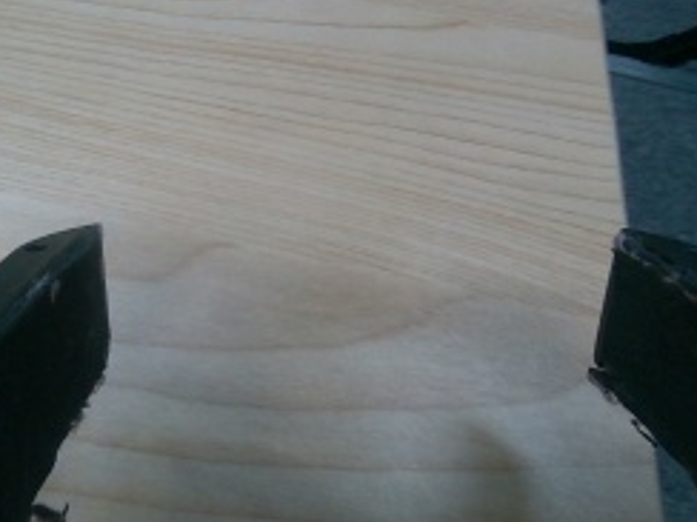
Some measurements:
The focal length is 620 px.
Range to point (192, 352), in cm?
About 12.1 cm.
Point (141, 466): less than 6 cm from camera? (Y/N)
N
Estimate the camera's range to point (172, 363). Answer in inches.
Roughly 4.7 in from the viewpoint.
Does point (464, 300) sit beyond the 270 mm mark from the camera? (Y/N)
N
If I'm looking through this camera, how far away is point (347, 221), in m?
Estimated at 0.143 m.
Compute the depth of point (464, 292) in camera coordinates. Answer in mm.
Approximately 137 mm.
